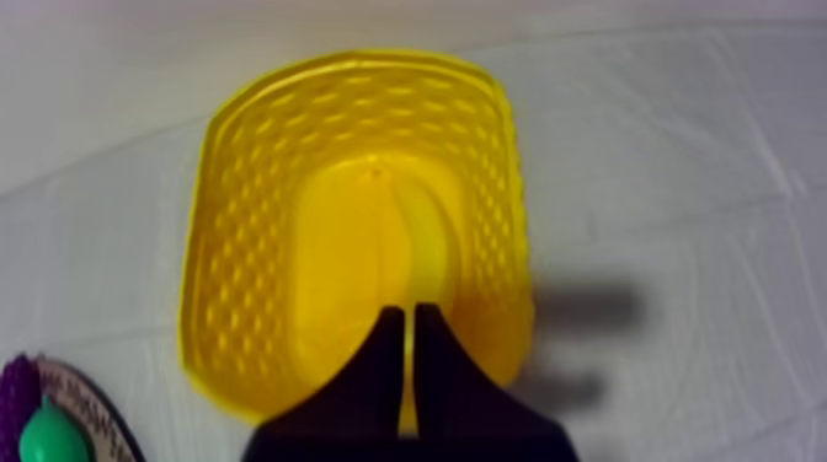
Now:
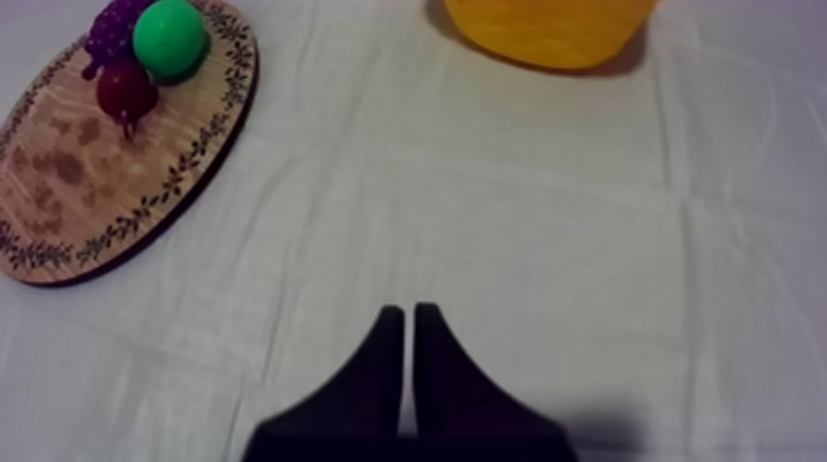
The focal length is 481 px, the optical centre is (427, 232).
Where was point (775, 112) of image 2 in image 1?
[700, 315]
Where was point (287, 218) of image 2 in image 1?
out of view
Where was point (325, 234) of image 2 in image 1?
out of view
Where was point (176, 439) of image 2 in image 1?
out of view
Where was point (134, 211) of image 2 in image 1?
out of view
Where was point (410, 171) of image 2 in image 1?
out of view
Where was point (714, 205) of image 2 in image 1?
out of view
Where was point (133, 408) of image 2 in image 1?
out of view
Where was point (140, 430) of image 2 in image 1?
out of view
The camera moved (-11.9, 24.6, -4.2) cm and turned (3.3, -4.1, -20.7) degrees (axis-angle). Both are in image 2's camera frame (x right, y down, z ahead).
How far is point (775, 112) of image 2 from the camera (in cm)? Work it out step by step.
Same point in image 1: (700, 315)
Lens distortion: too large to triangulate
Estimated depth ≈ 31.8 cm
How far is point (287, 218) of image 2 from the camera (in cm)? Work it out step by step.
Same point in image 1: out of view, so can't triangulate
Estimated depth ≈ 28.6 cm
